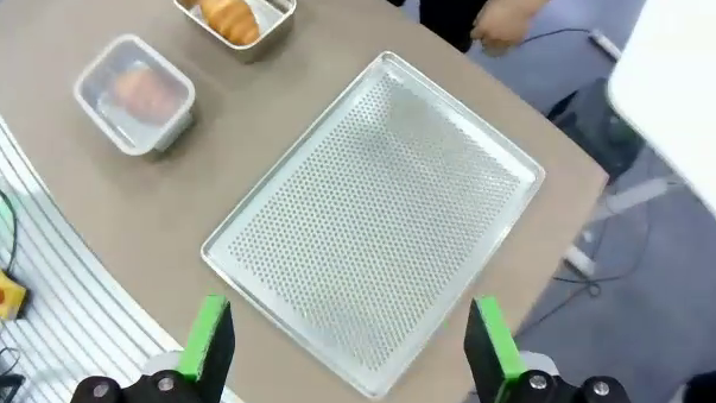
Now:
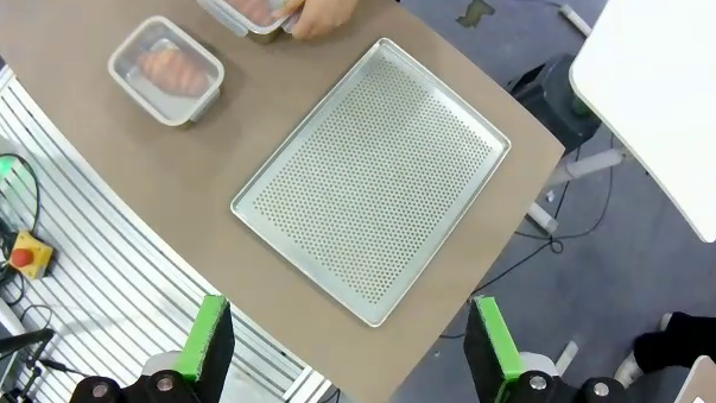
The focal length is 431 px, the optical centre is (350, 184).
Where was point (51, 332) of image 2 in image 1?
[22, 378]
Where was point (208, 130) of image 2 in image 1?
[181, 161]
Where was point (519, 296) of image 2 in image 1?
[556, 347]
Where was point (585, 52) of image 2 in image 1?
[621, 67]
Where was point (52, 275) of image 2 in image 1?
[26, 317]
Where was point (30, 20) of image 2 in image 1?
[11, 45]
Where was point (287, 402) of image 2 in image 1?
out of view
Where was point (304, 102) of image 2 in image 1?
[292, 128]
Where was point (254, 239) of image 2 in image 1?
[229, 290]
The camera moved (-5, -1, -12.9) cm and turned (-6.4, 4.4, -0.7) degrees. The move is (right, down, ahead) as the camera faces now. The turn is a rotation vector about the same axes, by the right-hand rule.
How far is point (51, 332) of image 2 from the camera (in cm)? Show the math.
In image 1: (22, 378)
Lens distortion: too large to triangulate
Depth by eye ≈ 67.4 cm
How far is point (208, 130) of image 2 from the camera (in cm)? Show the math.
In image 1: (181, 161)
Lens distortion: too large to triangulate
Depth by eye ≈ 68.8 cm
